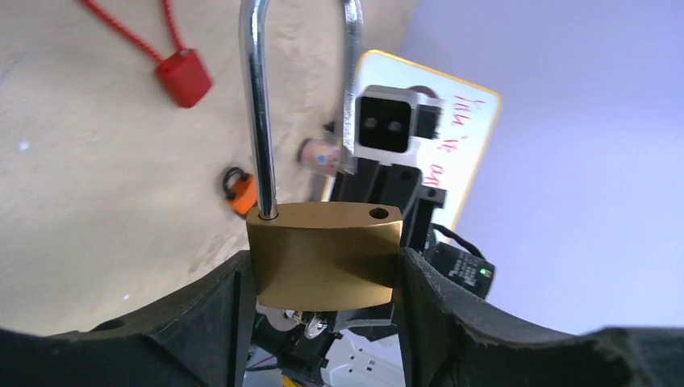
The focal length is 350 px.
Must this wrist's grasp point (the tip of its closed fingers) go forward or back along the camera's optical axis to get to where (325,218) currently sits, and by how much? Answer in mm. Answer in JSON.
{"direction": "back", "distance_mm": 25}

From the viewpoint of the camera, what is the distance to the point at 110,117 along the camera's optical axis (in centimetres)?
22.9

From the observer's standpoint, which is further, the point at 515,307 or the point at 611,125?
the point at 515,307

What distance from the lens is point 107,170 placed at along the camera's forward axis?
243 millimetres

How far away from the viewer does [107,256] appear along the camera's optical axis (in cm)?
27.1

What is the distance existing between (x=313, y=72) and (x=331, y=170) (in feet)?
0.434

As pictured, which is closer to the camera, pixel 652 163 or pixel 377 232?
pixel 377 232

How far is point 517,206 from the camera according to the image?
0.720 metres

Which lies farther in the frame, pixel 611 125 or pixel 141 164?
pixel 611 125

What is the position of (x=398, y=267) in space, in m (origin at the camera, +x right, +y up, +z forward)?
(0.019, -0.026, 0.128)

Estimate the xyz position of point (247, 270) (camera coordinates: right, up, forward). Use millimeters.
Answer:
(-34, -25, 117)

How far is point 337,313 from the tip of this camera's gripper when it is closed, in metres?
0.025

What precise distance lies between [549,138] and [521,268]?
10.78 inches

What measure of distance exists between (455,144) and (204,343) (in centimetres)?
59.7

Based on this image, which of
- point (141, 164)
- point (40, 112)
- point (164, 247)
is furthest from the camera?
point (164, 247)

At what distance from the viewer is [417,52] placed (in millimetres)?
773

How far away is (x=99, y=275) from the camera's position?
0.271 m

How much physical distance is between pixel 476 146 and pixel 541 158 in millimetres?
175

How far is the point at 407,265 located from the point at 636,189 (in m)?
0.750

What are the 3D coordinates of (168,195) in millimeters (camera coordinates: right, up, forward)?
(-158, 1, 305)

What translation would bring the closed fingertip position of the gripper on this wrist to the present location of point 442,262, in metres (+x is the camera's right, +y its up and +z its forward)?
(0.087, -0.030, 0.140)

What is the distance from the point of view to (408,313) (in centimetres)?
10.9

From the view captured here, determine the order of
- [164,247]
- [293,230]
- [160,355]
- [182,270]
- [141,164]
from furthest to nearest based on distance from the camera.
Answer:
[182,270] > [164,247] > [141,164] > [293,230] > [160,355]

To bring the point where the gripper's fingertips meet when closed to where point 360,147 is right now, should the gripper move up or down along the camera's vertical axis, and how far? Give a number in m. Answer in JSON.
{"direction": "up", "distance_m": 0.063}

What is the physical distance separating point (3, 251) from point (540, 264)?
2.601 ft

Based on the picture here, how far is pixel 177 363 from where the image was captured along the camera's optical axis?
6.8 centimetres

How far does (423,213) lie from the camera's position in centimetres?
24.4
